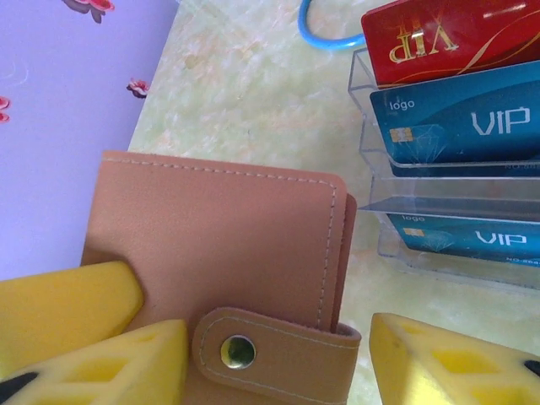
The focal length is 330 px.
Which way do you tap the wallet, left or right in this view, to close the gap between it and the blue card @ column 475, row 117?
Right
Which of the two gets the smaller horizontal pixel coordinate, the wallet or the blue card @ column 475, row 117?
The wallet
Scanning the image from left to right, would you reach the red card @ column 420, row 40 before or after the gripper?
After
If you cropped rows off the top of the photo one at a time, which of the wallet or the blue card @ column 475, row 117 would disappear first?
The blue card
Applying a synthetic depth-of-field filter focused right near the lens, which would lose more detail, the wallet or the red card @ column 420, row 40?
The red card
